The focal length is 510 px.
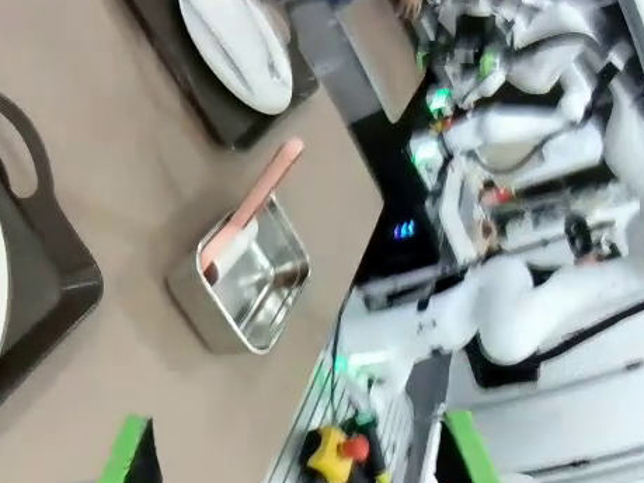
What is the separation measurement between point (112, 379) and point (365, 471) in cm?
70.7

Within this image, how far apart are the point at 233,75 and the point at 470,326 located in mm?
630

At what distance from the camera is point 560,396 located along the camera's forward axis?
110.26 inches

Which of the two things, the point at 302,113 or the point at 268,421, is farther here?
the point at 302,113

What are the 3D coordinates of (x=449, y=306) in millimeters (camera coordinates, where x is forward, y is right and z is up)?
(961, 248, -123)

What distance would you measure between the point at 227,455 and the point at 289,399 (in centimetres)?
13.3

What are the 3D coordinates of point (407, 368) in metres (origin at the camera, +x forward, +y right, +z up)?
(1.020, 0.179, -0.259)

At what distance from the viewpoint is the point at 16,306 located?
32.4 cm

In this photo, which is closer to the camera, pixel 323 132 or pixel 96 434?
pixel 96 434

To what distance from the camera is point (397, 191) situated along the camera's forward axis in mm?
1983

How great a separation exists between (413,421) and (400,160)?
102.4cm

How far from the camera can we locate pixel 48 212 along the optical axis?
358 mm

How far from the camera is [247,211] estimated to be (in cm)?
48.0

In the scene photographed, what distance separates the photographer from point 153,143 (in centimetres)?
52.1

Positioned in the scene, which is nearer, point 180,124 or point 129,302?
point 129,302

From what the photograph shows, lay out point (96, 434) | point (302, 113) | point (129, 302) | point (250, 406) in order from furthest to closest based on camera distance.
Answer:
point (302, 113)
point (250, 406)
point (129, 302)
point (96, 434)

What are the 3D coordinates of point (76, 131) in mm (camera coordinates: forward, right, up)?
(431, -226, 107)

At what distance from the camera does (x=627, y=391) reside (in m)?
2.563

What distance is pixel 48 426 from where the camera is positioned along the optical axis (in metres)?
0.320

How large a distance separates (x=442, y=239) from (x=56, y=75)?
1795 mm

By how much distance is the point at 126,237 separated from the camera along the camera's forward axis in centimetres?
45.0

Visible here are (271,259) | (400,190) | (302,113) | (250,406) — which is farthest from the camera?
(400,190)

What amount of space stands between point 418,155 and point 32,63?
1747mm
